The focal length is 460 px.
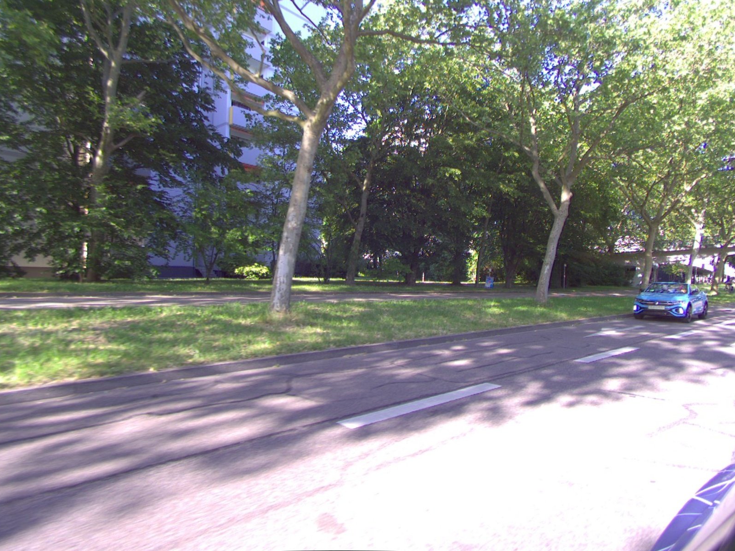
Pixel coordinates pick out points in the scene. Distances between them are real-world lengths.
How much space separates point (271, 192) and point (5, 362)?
14.7 metres

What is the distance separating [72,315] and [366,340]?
605cm

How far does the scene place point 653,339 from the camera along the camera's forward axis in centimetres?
1181

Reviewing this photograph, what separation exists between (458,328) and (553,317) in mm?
5088

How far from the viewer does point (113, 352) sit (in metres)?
6.75

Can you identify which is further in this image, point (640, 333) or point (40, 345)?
point (640, 333)

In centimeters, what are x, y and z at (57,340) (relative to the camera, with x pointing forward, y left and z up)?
(711, 503, -100)

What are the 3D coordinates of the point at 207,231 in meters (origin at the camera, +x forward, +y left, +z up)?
(18.50, 6.62, 1.74)

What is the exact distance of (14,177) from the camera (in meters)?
16.4

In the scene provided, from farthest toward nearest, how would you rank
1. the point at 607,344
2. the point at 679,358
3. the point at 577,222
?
1. the point at 577,222
2. the point at 607,344
3. the point at 679,358

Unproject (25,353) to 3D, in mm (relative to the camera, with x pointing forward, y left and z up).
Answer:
(6190, 4837, -1061)

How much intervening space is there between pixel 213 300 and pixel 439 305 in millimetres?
7331

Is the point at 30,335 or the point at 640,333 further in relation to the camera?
the point at 640,333

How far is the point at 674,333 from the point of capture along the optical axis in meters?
13.2

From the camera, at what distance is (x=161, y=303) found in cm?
1209

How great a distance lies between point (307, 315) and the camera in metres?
10.9

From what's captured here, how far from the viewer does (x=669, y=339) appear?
39.4 feet

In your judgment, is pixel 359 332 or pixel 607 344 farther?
pixel 607 344

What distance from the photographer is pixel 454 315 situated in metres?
13.7

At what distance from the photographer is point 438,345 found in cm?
998

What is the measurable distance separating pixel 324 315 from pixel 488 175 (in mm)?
16151

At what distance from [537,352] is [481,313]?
5.20 meters

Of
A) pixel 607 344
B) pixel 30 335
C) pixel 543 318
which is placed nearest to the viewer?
pixel 30 335
